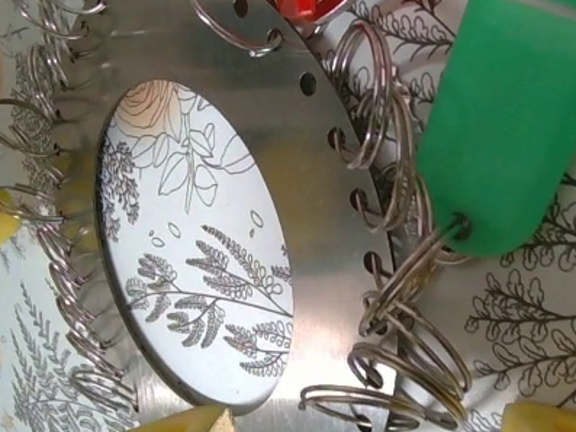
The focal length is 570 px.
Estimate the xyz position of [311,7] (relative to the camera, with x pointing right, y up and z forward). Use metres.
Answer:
(0.004, 0.036, 0.097)

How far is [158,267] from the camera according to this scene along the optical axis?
163mm

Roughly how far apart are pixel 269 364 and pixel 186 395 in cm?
4.1

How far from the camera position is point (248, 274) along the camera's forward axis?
133 millimetres

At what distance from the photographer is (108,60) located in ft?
0.516

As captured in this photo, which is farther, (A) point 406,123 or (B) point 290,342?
(B) point 290,342

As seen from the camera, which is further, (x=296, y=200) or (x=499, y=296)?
(x=296, y=200)

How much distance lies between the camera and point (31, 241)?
231mm

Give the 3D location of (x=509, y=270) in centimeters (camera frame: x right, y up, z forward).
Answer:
(3.4, -0.8, 8.4)

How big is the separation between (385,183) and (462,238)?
19 mm

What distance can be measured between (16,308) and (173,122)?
0.161 m

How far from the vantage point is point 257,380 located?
13.9cm

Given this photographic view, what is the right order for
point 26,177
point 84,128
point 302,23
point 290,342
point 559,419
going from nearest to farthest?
point 559,419, point 302,23, point 290,342, point 84,128, point 26,177

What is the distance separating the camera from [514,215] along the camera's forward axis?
0.077 meters

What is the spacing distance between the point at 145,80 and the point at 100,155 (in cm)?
3.7

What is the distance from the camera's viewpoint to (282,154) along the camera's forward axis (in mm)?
115

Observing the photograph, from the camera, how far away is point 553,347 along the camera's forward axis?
81 millimetres

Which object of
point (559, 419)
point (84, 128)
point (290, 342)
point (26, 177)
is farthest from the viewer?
point (26, 177)

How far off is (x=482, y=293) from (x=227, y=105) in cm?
6.8

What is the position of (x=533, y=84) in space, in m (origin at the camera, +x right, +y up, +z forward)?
(0.032, 0.017, 0.070)

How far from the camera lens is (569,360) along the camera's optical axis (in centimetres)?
7.9

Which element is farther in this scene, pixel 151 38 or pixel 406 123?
pixel 151 38

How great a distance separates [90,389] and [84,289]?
43 millimetres
